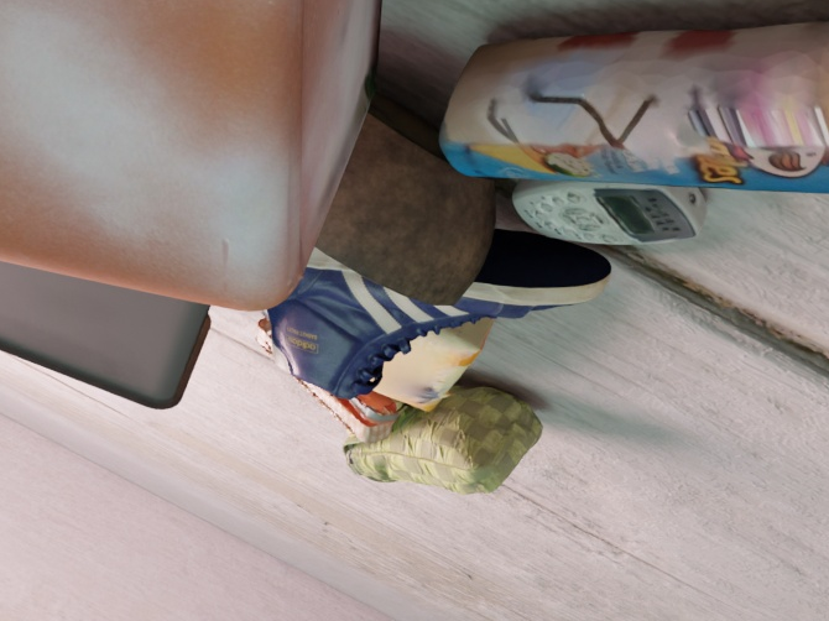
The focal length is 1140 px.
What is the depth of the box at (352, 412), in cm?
104.0
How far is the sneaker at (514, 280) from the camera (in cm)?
75.7
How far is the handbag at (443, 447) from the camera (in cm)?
104.5
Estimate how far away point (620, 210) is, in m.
0.646
